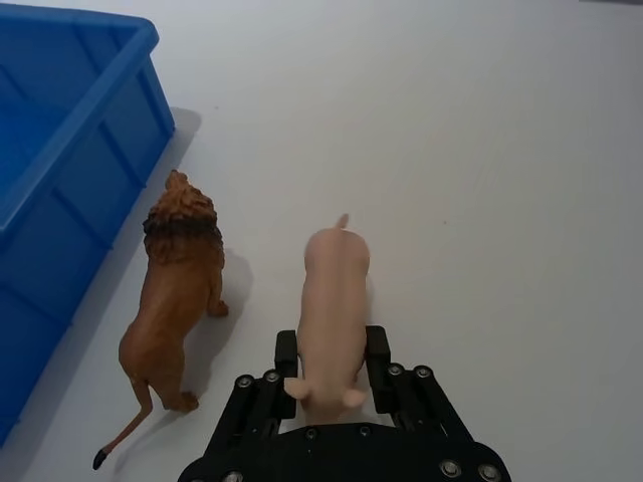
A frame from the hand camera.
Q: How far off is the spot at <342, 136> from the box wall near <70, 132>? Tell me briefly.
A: 16.4 cm or so.
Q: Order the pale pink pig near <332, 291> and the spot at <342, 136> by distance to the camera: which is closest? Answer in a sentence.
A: The pale pink pig near <332, 291> sits closer.
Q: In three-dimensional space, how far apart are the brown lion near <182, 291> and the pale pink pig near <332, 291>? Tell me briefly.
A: 6.1 cm or so.
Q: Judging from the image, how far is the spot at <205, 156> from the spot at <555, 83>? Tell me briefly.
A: About 26.7 cm, straight-line.
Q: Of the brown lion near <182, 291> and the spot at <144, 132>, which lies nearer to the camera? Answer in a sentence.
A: It looks like the brown lion near <182, 291> is nearer.
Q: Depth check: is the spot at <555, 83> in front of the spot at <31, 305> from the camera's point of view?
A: no
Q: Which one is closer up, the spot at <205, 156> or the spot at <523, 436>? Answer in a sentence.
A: The spot at <523, 436> is closer.
